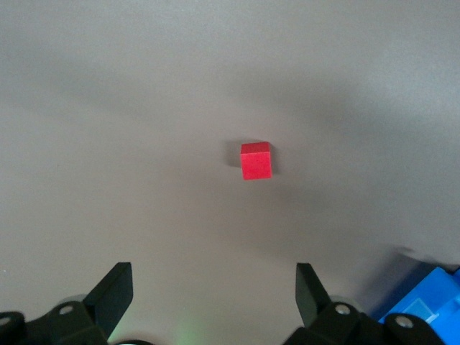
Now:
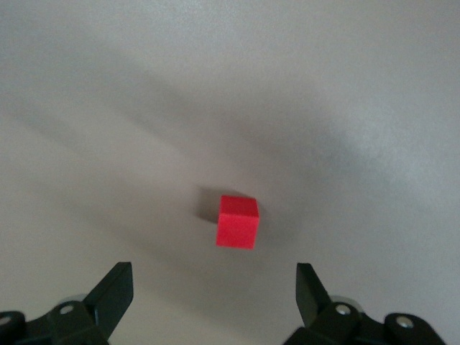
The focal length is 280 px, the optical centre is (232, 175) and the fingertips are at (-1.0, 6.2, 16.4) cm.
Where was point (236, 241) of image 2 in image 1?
[256, 173]
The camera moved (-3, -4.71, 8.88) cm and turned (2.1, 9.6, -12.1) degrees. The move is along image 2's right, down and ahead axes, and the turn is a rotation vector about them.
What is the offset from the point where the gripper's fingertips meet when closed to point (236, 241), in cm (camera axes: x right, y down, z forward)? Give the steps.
In image 1: (256, 173)
Lens distortion: small
Corrected for the turn = (256, 173) rotated by (-2.1, -9.6, 12.1) degrees = (208, 183)
Disparity in y = 183 - 241 = -58 px
Pixels from centre = 183 - 175 = 8 px
Depth = (focal length * move down - pixels from centre * move ahead) / disparity = (280 * (-4.71) - 8 * 8.88) / (-58) = (-1318.8 - 71.04) / (-58) = -1389.84 / (-58) = 24.0 cm
Right of the camera = (x - centre x) * depth / focal length = (236 - 232) * 24.0 / 280 = 0.3 cm
Down from the camera = (y - centre y) * depth / focal length = (241 - 175) * 24.0 / 280 = 5.7 cm
From the fingertips = (right, down, depth) - fingertips = (0.3, 5.7, 24.0) - (-1.0, 6.2, 16.4) = (1.3, -0.5, 7.6) cm
Would the fingertips close on that exact spot? no
